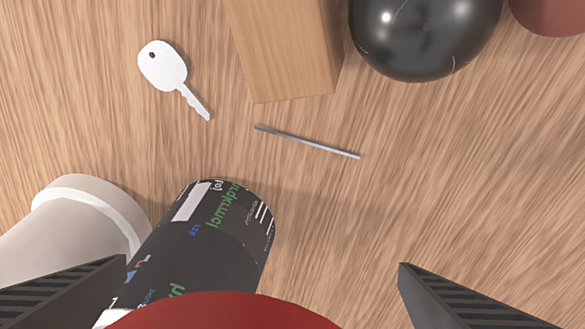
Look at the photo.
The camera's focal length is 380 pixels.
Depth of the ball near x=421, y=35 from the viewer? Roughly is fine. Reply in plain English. It's 126 mm away.
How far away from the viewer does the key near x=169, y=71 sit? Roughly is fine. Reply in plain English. Close to 213 mm.
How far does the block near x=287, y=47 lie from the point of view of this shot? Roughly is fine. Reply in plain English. It's roughly 145 mm from the lens.
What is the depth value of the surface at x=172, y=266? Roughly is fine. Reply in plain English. Its depth is about 186 mm.
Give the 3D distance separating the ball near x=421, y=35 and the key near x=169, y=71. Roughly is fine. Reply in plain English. ~143 mm
